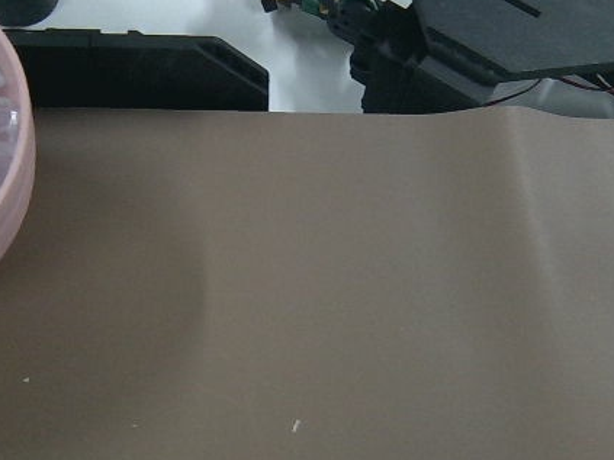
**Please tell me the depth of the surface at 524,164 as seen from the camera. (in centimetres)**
44.1 cm

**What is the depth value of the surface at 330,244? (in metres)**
0.407 m

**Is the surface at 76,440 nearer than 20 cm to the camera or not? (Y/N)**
N

